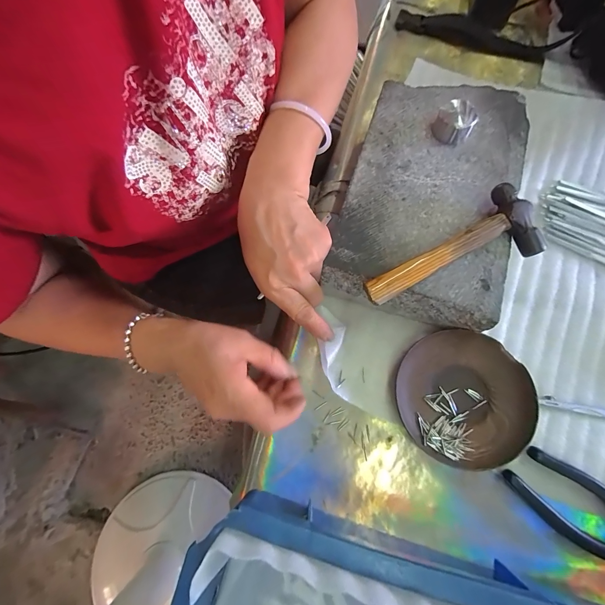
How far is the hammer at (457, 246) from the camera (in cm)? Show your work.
Opposite edges: (365, 285), (538, 229)
Real span across the line of sight ≈ 14.8 cm
Span in pixels = √((538 − 365)² + (285 − 229)²) = 182 px
Focal length ≈ 300 px
Distance from the camera = focal length × real span / span in pixels = 300 × 14.8 / 182 = 24.4 cm
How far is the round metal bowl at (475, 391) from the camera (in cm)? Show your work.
Opposite edges: (395, 397), (538, 398)
Real span across the line of sight ≈ 12.8 cm
Span in pixels = √((538 − 395)² + (398 − 397)²) = 143 px
Distance from the camera = focal length × real span / span in pixels = 300 × 12.8 / 143 = 26.9 cm
